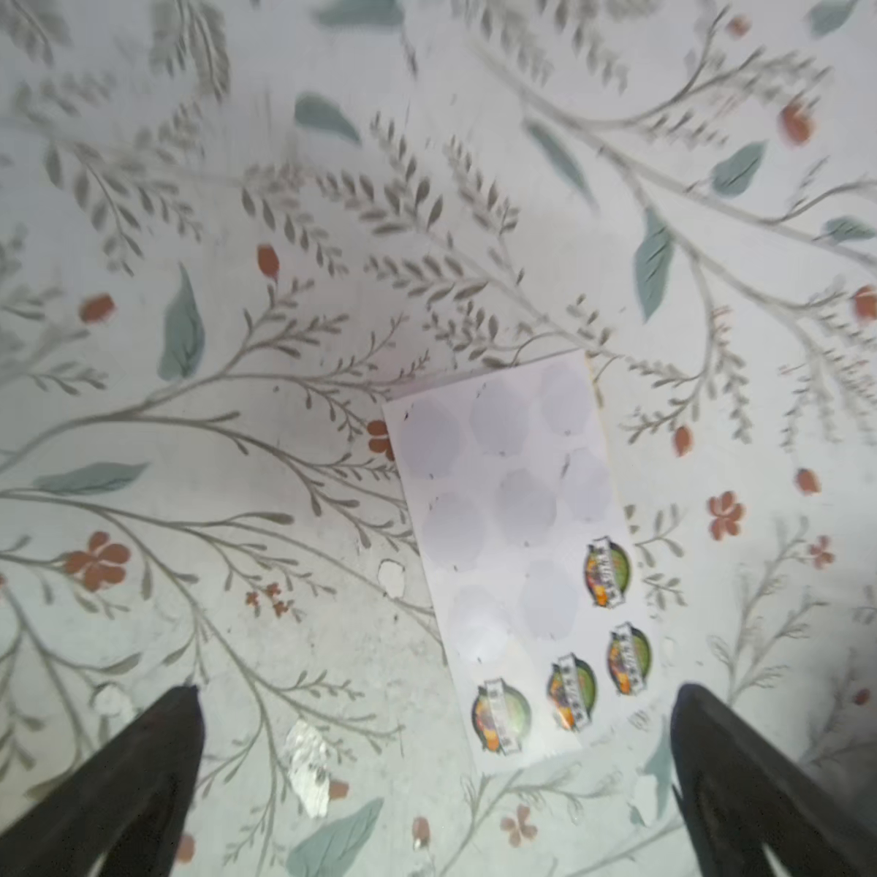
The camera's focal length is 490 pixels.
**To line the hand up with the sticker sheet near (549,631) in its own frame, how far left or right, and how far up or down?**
right by 3.3 cm, down by 3.9 cm

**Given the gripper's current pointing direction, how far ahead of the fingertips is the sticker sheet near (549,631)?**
5.4 cm

